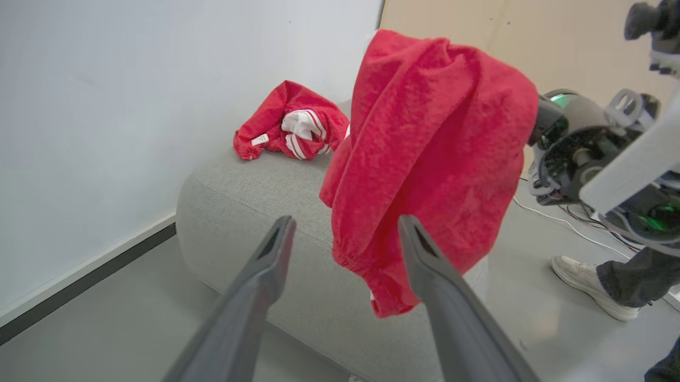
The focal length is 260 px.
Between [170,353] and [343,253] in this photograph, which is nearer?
[343,253]

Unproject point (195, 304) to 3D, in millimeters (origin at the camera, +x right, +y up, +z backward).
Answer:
(-334, -237, -592)

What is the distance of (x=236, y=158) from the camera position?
18.78 inches

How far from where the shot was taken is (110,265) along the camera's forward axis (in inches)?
23.50

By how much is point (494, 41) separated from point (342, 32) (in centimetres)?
69.5

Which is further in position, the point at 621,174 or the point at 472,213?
the point at 472,213

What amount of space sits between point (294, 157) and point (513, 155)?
0.390 meters

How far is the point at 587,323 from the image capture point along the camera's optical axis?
70.7 cm

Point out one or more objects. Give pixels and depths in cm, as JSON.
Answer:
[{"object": "grey dome", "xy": [576, 114], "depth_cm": 15.1}]

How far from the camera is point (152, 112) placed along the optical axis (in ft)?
1.842

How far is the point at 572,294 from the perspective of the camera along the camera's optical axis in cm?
79.2

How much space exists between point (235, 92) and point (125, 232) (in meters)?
0.467

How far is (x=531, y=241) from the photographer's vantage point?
3.250 ft

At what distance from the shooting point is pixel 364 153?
167 mm

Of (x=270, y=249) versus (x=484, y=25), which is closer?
(x=270, y=249)

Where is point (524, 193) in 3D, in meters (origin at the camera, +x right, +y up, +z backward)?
(0.921, 0.048, -1.277)

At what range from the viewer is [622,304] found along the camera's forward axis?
27.10 inches

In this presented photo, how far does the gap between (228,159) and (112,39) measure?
302mm
